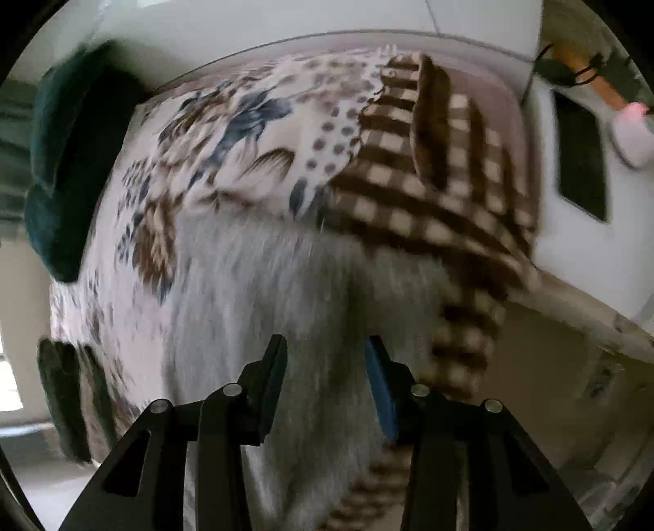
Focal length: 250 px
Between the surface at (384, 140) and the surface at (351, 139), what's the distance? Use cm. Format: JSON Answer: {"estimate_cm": 3.0}
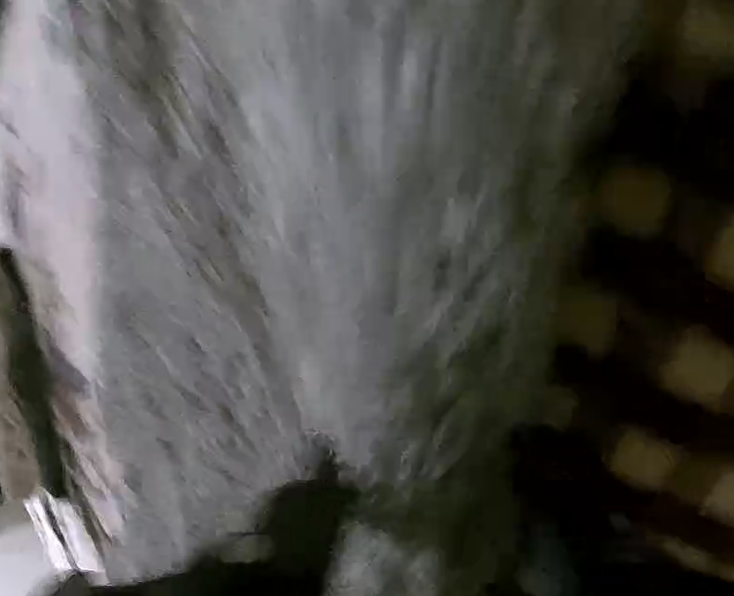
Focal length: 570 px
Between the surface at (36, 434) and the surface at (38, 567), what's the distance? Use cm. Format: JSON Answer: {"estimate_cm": 211.5}
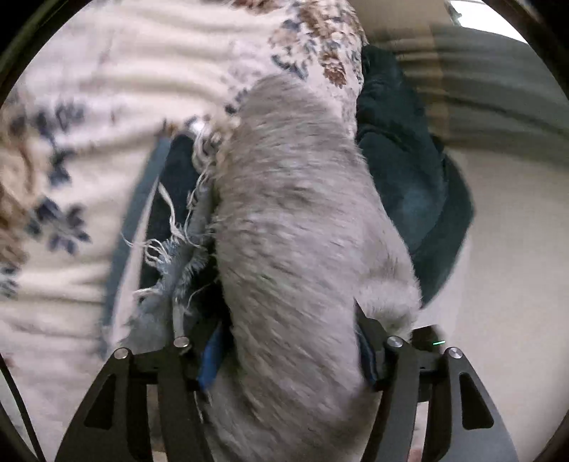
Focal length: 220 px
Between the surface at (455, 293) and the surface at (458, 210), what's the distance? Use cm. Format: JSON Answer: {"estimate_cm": 39.9}
